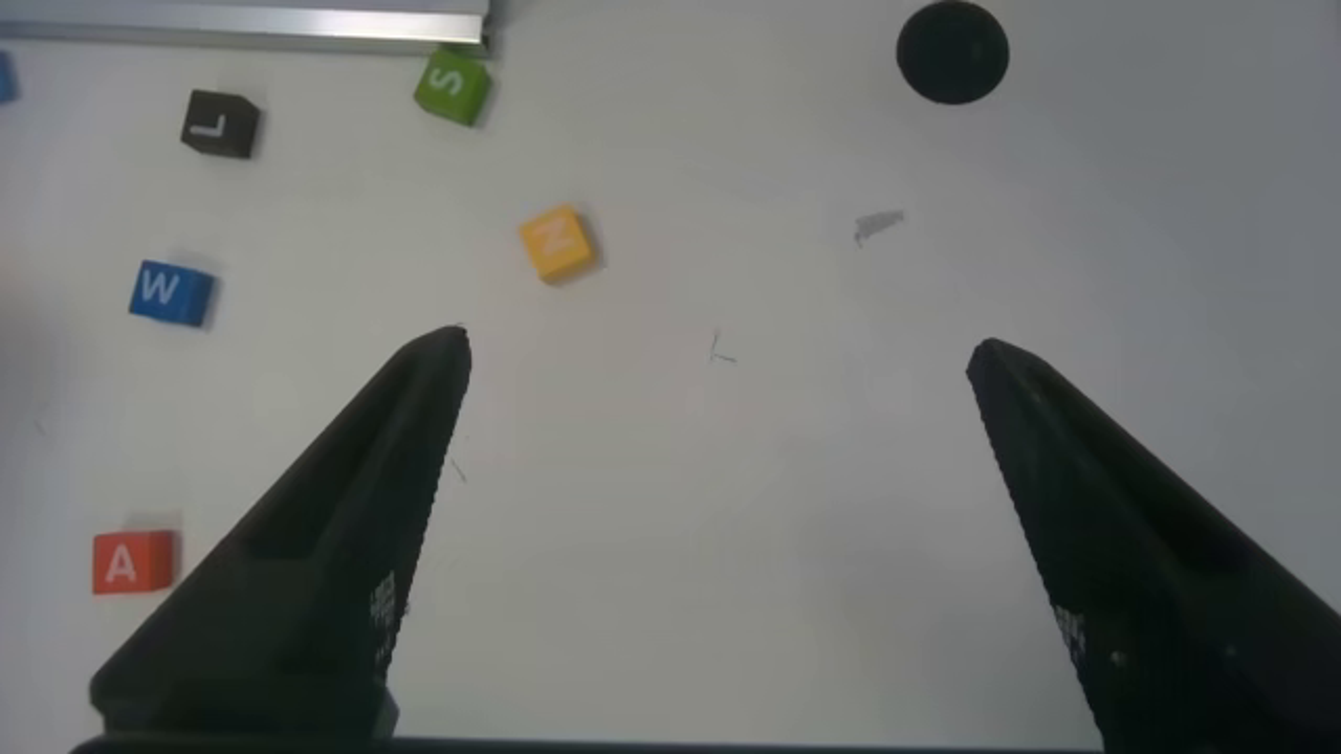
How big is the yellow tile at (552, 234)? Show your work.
True size ≈ 3.3 cm
Edges: (543, 213), (569, 273)
Size in pixels = √((569 - 543)² + (273 - 213)²) = 65 px
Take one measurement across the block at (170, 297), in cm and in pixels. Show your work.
True size ≈ 2.9 cm
Edges: (165, 321), (178, 266)
Size in pixels = √((178 - 165)² + (321 - 266)²) = 57 px
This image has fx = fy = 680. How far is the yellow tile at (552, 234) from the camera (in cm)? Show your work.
Distance = focal length · true size / size in pixels = 680 · 3.3 / 65 = 34.5 cm
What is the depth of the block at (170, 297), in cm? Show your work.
Distance = focal length · true size / size in pixels = 680 · 2.9 / 57 = 34.6 cm
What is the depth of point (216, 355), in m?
0.36
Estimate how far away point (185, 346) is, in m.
0.36
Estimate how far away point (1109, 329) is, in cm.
34.4
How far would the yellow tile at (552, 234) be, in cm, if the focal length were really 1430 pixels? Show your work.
Distance = focal length · true size / size in pixels = 1430 · 3.3 / 65 = 72.6 cm
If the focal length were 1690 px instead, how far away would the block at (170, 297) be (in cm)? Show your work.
Distance = focal length · true size / size in pixels = 1690 · 2.9 / 57 = 86.0 cm
